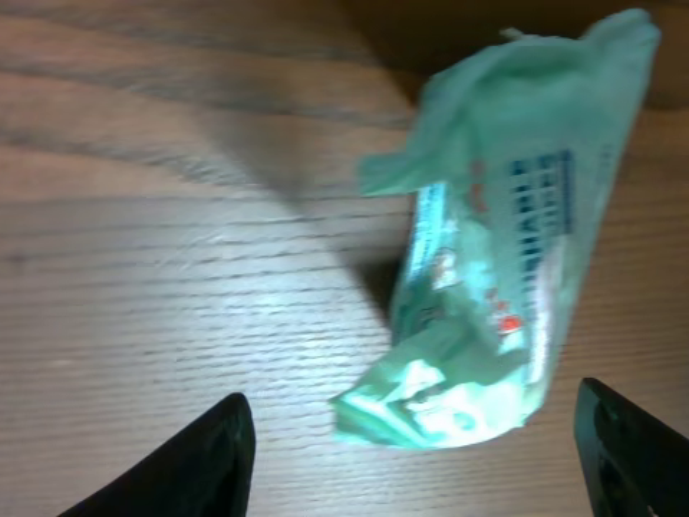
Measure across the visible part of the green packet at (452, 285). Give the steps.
Real size: about 10.2 cm
Opposite edges: (401, 445), (533, 37)
Apparent size = sqrt((533 - 401)^2 + (445 - 37)^2) = 429 px
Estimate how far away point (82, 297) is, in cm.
13.4
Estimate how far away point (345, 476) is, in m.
0.179
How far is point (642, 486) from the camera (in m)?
0.069
